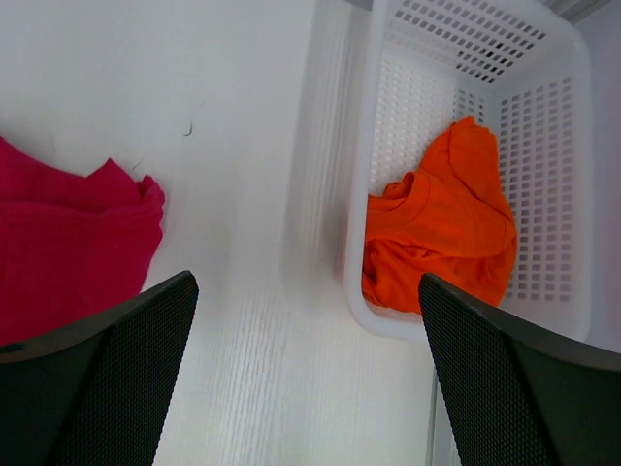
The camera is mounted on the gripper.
### If the cloth at (442, 222) were pushed directly away from the centre of the photo, which way would it move in the image, right or left?
Right.

### If a hook dragged the cloth at (442, 222) horizontally until it reached the nearer side edge of the picture, would it move right or left?
Right.

